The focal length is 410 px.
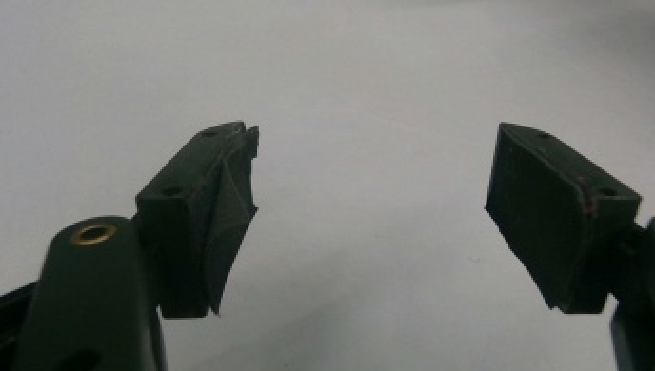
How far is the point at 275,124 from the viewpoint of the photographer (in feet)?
0.601

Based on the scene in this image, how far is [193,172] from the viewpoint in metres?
0.083

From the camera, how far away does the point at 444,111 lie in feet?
0.670

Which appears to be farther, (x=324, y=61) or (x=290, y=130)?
(x=324, y=61)

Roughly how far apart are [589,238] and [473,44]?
0.203 metres

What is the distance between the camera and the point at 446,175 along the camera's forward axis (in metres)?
0.178

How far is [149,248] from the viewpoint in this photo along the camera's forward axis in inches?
3.05

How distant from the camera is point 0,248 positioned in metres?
0.134

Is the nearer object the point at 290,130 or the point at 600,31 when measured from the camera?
the point at 290,130

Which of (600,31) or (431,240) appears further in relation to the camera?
(600,31)

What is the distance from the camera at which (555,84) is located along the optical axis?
9.18 inches

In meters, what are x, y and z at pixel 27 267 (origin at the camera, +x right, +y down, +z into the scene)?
(-0.092, 0.025, 0.132)

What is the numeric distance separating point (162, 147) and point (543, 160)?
0.455 feet

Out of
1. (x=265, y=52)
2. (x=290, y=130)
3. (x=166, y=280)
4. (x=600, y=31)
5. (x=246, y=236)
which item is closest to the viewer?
(x=166, y=280)

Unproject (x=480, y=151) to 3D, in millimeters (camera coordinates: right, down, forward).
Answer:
(72, -16, 190)

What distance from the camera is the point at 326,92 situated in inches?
7.95

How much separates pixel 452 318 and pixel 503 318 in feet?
0.062

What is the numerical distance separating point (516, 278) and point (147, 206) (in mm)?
131

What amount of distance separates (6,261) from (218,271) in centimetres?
8.6

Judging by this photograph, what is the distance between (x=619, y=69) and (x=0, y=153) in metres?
0.330

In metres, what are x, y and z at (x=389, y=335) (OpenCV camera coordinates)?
(0.020, 0.048, 0.132)

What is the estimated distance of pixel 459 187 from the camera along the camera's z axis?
0.573ft

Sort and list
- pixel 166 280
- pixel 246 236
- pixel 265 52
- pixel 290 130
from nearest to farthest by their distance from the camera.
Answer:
pixel 166 280
pixel 246 236
pixel 290 130
pixel 265 52
